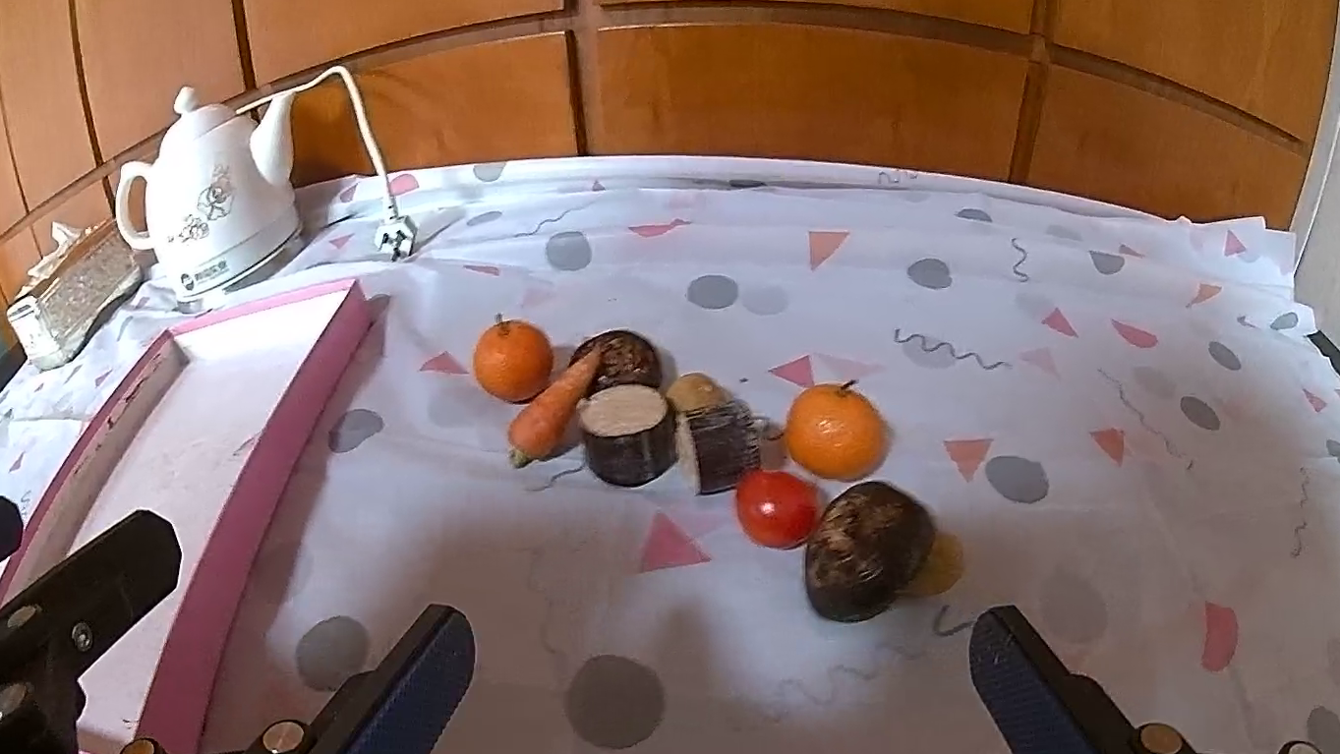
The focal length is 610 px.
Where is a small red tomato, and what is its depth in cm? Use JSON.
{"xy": [780, 512], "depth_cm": 20.6}
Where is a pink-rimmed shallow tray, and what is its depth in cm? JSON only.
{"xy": [201, 436], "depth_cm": 24.7}
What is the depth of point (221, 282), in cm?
37.8
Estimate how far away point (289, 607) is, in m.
0.179
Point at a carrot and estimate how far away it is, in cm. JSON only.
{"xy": [539, 423], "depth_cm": 23.9}
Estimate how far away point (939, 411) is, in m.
0.273
